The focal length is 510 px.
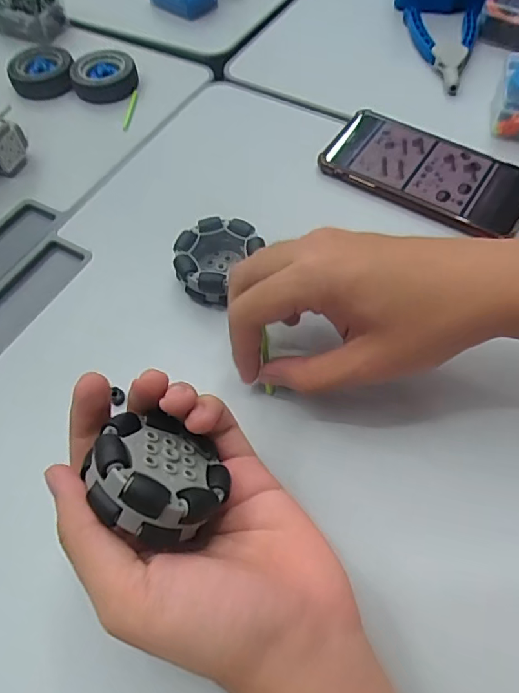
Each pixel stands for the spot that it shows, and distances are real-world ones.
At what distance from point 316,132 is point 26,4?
0.349 m

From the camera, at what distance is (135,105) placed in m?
0.473

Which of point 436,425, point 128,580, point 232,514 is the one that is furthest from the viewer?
point 436,425

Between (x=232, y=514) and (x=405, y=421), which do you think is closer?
(x=232, y=514)

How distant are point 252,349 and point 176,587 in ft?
0.436

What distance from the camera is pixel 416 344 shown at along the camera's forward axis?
0.251 meters

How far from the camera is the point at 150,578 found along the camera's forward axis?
0.188 m

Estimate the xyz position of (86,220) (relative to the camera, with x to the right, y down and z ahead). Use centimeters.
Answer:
(-13.1, -9.5, 38.3)

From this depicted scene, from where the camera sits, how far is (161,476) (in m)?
0.207

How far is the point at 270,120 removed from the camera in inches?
17.41

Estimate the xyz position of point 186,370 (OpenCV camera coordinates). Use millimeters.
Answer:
(-48, 16, 334)

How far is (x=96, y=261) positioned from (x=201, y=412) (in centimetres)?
19.3

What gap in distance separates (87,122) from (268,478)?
37.5 cm

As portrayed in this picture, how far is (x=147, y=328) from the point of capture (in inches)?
13.71

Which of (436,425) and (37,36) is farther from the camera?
(37,36)

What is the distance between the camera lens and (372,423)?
0.996ft

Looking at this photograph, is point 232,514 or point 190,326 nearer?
point 232,514

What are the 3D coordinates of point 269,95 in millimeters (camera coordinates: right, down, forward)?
(9, -225, 458)

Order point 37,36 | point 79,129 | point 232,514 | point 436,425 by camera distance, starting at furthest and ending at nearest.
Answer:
point 37,36 > point 79,129 > point 436,425 > point 232,514

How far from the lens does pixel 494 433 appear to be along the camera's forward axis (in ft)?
0.979

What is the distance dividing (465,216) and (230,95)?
23.2 cm

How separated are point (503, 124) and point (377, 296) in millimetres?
271

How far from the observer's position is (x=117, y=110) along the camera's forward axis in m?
0.462
